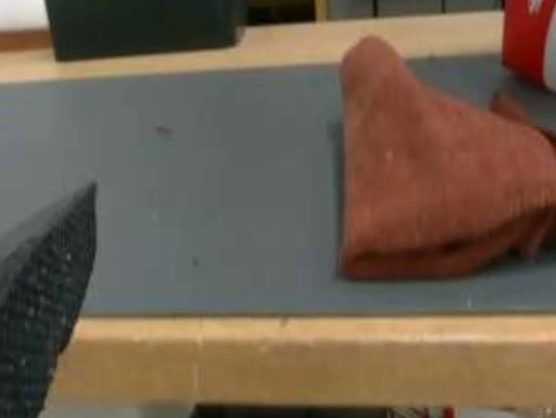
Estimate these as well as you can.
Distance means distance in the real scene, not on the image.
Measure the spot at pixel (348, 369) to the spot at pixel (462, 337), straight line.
Around 4.3 cm.

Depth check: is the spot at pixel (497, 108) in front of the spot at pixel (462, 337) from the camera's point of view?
No.

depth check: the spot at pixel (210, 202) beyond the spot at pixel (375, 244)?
Yes.

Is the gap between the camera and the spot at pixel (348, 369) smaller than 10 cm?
No.

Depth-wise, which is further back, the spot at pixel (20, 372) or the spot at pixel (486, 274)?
The spot at pixel (486, 274).

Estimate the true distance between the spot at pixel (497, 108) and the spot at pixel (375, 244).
Around 19.1 cm.

